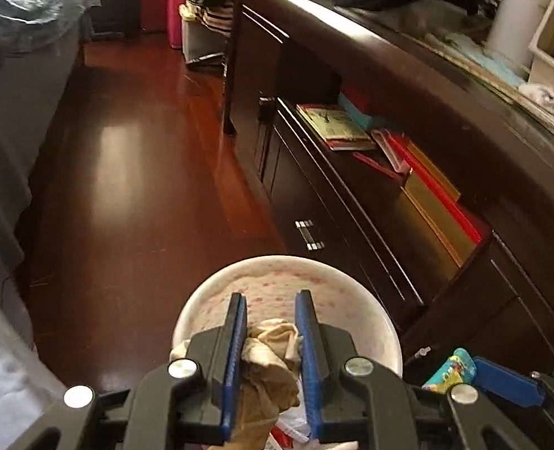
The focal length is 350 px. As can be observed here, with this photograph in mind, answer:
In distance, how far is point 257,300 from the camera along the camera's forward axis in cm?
40.9

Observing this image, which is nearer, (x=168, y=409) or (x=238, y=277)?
(x=168, y=409)

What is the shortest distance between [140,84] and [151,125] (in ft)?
1.43

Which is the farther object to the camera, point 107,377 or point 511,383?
point 107,377

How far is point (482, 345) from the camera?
13.19 inches

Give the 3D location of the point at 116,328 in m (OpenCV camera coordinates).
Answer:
(-0.360, 0.236, 0.692)

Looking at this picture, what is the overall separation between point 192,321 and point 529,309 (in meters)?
0.34

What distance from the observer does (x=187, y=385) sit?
72 millimetres

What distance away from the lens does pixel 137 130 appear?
1244 millimetres

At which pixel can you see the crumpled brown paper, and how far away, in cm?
[266, 370], 9.4 cm

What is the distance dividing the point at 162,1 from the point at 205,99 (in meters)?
1.15

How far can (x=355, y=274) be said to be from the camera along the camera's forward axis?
1.932 feet

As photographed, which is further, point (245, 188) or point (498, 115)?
point (245, 188)

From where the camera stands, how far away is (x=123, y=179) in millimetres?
1036

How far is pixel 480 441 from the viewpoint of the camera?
0.156ft

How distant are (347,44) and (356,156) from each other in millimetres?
242

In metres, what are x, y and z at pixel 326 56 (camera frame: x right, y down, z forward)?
(0.090, -0.301, 0.560)

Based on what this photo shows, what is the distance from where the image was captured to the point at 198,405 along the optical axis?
2.70 inches
